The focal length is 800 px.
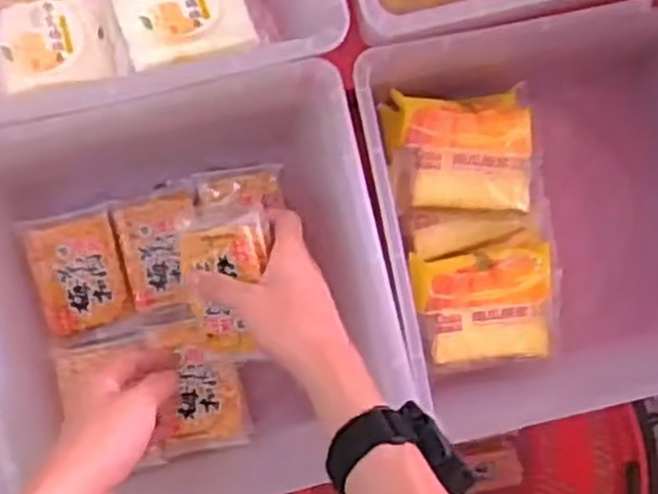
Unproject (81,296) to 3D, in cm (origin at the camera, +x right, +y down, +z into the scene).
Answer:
(-20.7, 4.3, 66.9)

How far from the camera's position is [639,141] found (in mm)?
709

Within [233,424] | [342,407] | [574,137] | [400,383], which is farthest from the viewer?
[574,137]

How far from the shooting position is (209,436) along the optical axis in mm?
651

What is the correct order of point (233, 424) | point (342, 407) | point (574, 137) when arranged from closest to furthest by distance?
1. point (342, 407)
2. point (233, 424)
3. point (574, 137)

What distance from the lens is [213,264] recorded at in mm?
589

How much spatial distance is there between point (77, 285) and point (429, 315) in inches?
11.58

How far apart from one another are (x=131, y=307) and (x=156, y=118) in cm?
16.6

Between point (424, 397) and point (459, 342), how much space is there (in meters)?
0.096

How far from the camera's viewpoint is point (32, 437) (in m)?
0.572

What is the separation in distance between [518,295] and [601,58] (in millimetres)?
220

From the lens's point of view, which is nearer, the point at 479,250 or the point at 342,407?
the point at 342,407

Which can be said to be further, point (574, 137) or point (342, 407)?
point (574, 137)

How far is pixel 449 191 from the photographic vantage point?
668 mm

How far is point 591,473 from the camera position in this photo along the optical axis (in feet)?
4.108

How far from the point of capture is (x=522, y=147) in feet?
2.216

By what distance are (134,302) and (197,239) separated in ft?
0.392

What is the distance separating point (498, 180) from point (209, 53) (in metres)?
0.258

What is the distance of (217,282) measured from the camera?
1.891 ft

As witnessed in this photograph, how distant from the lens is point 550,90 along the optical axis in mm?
754

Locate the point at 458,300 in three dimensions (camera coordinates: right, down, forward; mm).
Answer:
(108, 46, 672)

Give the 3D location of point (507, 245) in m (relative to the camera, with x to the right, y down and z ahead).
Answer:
(0.156, 0.002, 0.711)

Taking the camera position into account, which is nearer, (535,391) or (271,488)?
(271,488)
